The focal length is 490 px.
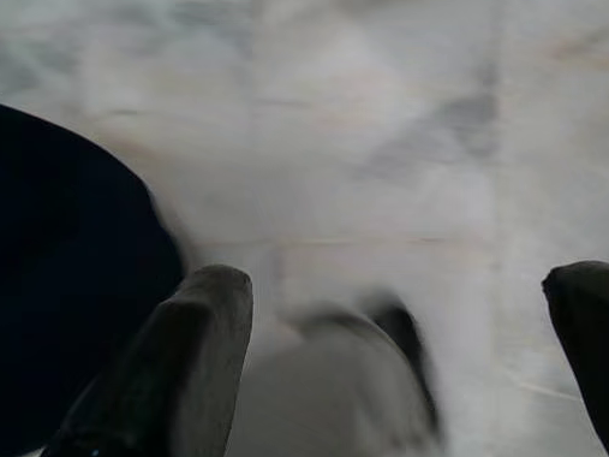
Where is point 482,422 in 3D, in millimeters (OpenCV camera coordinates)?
(216, 236, 573)

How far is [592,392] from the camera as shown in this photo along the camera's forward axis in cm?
8.3

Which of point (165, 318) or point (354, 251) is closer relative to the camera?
point (165, 318)

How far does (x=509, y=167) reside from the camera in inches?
23.42

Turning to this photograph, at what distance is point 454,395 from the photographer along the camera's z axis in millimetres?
581

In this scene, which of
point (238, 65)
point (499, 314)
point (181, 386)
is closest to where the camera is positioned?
point (181, 386)

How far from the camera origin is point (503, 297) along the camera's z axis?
22.91 inches

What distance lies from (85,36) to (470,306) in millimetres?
785

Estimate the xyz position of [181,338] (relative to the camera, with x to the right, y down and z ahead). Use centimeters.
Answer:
(-1.7, 1.5, 6.8)

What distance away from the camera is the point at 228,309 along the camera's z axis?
84 mm

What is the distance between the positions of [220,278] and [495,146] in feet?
1.91

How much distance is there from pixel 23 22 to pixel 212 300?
39.83 inches

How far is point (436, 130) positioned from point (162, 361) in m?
0.60

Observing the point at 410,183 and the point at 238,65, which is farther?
the point at 238,65

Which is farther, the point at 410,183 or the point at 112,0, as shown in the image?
the point at 112,0

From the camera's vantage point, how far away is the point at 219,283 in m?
0.09

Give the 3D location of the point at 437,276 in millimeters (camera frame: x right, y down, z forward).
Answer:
(168, 60, 600)

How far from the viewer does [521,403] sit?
566mm

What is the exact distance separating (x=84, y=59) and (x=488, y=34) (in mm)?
678

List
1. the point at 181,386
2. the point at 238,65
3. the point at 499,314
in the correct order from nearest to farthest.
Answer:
the point at 181,386 → the point at 499,314 → the point at 238,65

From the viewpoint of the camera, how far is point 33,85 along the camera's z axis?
882 mm

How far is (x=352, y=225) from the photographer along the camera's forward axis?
63.4cm

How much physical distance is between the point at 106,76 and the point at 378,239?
0.58 metres
